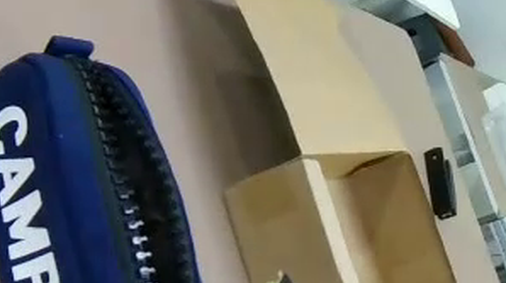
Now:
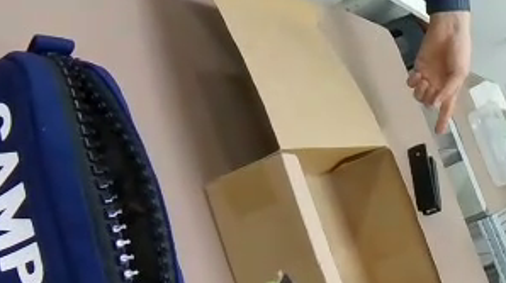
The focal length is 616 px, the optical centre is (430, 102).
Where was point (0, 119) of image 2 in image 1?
[15, 123]
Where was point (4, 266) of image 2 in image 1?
[17, 276]
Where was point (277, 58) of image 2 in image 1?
[298, 61]
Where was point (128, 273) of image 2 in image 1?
out of view
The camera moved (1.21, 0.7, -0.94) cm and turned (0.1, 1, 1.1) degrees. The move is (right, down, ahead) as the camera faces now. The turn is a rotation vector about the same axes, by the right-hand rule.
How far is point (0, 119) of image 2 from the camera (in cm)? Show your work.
Match in image 1: (15, 123)
Lens distortion: too large to triangulate
Depth by eye ≈ 28.7 cm
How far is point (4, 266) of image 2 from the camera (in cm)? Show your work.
Match in image 1: (17, 276)
Lens distortion: too large to triangulate
Depth by eye ≈ 27.2 cm
